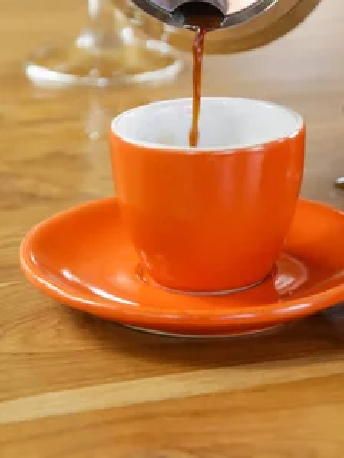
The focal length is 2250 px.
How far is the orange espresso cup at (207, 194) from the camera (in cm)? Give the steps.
Edges: (111, 167), (304, 167)
Physical size ~ 6.5 cm
Apparent size = 304 - 111 = 193 px
Depth = focal length * physical size / apparent size = 2250 * 6.5 / 193 = 75.8 cm
